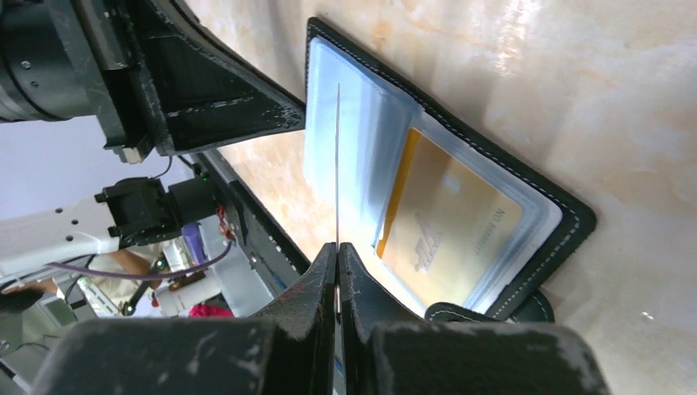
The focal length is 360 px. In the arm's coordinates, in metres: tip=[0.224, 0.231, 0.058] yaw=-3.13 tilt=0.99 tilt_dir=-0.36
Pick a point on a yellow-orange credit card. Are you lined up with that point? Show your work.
Yellow-orange credit card: pixel (454, 217)
Where the gripper would land if lowered straight down: (411, 216)
Error right in the picture ≈ 0.022 m
Error up in the picture ≈ 0.012 m
Picture right, in the arm's axes = (cos(yaw), sin(yaw)) = (cos(-3.13), sin(-3.13)) = (-1.000, -0.012)
Picture up, in the arm's axes = (-sin(yaw), cos(yaw)) = (0.012, -1.000)
Move = error right × picture right + error up × picture up = 0.022 × (-1.000, -0.012) + 0.012 × (0.012, -1.000) = (-0.022, -0.012) m
Target = tip + move = (0.224, 0.231) + (-0.022, -0.012) = (0.202, 0.219) m
Length of the move = √((-0.022)² + (-0.012)²) = 0.025 m
Lined up (within 0.02 m)? 0.025 ≥ 0.02, so no
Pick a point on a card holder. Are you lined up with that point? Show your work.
Card holder: pixel (388, 110)
Where the gripper would land if lowered straight down: (411, 216)
Error right in the picture ≈ -0.016 m
Error up in the picture ≈ 0.048 m
Picture right, in the arm's axes = (cos(yaw), sin(yaw)) = (cos(-3.13), sin(-3.13)) = (-1.000, -0.012)
Picture up, in the arm's axes = (-sin(yaw), cos(yaw)) = (0.012, -1.000)
Move = error right × picture right + error up × picture up = -0.016 × (-1.000, -0.012) + 0.048 × (0.012, -1.000) = (0.017, -0.048) m
Target = tip + move = (0.224, 0.231) + (0.017, -0.048) = (0.241, 0.183) m
Length of the move = √(0.017² + (-0.048)²) = 0.051 m
Lined up (within 0.02 m)? 0.051 ≥ 0.02, so no
